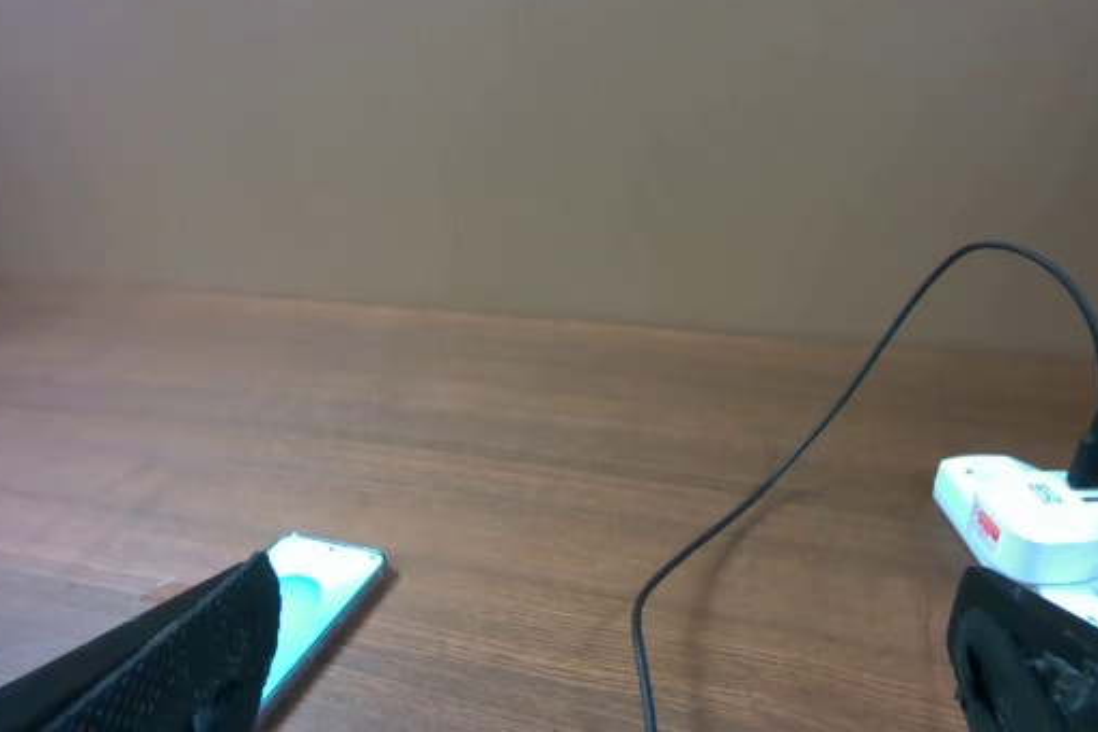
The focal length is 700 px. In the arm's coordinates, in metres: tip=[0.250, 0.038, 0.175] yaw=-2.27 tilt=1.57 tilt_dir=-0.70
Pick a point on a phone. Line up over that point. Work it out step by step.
Phone: at (332, 571)
Spot straight below the gripper: below the picture
Gap right in the picture ≈ -0.144 m
Gap up in the picture ≈ 0.195 m
Picture right, in the arm's axes = (cos(yaw), sin(yaw)) = (cos(-2.27), sin(-2.27)) = (-0.644, -0.765)
Picture up, in the arm's axes = (-sin(yaw), cos(yaw)) = (0.765, -0.644)
Move = gap right * picture right + gap up * picture up = -0.144 * (-0.644, -0.765) + 0.195 * (0.765, -0.644) = (0.242, -0.015) m
Goal = tip + move = (0.250, 0.038) + (0.242, -0.015) = (0.492, 0.023) m
Length of the move = sqrt(0.242^2 + (-0.015)^2) = 0.242 m
Lined up to begin with (within 0.02 m)? 0.242 >= 0.02, so no
